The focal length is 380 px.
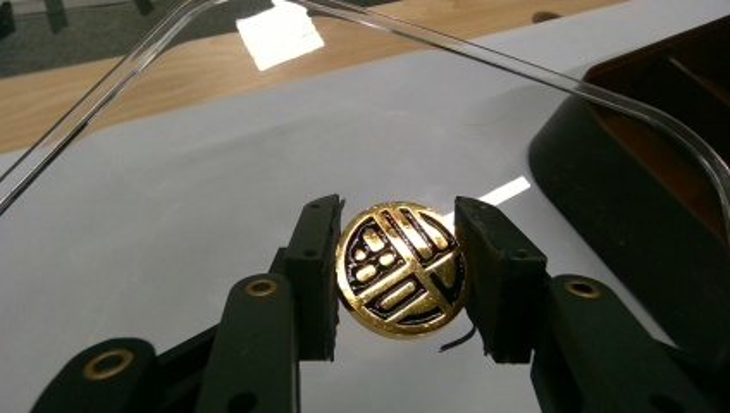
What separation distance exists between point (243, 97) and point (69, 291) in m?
0.154

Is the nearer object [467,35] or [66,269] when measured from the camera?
[66,269]

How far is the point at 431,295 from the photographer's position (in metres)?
0.088

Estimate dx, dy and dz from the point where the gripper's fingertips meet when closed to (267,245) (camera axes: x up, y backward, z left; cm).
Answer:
(-1.4, -9.7, 6.4)

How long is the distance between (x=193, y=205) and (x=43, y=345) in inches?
3.64

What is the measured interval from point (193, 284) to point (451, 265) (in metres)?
0.154

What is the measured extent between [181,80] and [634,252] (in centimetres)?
31.3

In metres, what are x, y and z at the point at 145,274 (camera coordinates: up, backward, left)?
(-0.035, -0.193, 0.114)

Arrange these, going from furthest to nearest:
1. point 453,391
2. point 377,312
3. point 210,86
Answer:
point 210,86 → point 453,391 → point 377,312

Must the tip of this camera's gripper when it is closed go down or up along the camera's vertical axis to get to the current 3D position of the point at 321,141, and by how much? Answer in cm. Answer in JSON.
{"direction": "up", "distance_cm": 5.1}

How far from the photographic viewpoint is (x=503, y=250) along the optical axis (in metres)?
0.076

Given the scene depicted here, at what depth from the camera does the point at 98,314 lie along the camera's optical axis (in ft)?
0.594

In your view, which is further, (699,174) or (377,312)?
(699,174)

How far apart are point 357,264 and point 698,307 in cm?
20.6

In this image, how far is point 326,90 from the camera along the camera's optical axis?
27.7cm

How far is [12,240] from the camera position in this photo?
0.628ft

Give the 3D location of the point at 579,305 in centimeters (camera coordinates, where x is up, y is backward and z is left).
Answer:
(-1.7, -6.5, -3.7)

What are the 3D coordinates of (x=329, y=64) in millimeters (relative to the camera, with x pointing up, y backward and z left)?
(112, -295, 28)

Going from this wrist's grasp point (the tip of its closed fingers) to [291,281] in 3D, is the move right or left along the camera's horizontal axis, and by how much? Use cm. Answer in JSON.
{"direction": "left", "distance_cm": 2.4}

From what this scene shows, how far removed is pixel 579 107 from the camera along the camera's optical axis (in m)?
0.219

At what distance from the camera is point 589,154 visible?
216mm

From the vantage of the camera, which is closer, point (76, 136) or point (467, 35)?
point (76, 136)

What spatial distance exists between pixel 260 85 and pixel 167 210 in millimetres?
115

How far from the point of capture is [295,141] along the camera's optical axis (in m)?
0.248

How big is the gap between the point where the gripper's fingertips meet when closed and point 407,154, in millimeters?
152

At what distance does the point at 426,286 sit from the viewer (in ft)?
0.291

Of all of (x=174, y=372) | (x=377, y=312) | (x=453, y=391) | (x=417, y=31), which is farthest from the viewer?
(x=417, y=31)
